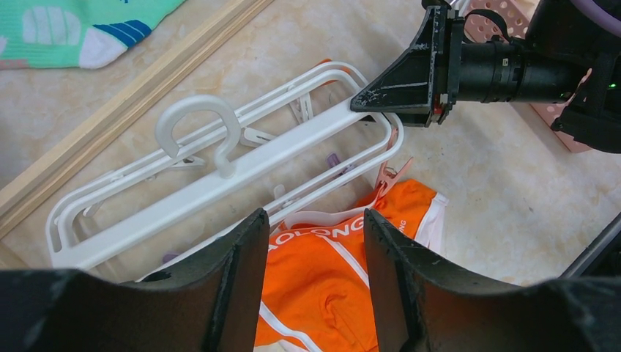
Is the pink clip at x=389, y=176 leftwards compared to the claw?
Nope
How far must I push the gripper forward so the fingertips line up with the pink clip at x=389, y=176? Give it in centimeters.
Around 16.5 cm to go.
